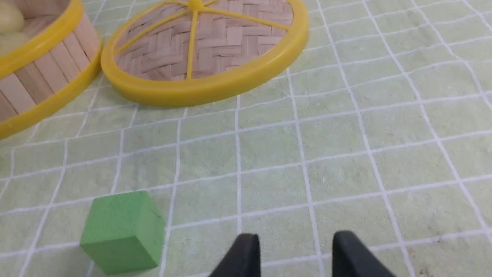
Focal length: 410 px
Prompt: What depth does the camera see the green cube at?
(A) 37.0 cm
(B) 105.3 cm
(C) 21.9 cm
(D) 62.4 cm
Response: (C)

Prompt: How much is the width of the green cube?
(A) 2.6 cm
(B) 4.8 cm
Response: (B)

